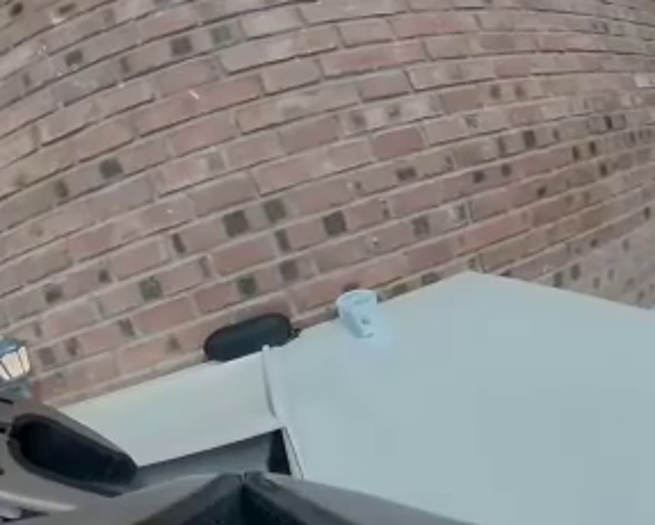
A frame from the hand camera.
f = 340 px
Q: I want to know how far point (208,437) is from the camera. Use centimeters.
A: 24 cm.
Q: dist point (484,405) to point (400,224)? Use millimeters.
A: 446 mm.
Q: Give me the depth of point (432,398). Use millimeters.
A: 346 mm.
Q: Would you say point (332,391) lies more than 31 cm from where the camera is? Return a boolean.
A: True
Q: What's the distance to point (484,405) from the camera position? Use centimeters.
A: 31 cm.
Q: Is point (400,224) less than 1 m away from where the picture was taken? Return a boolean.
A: True
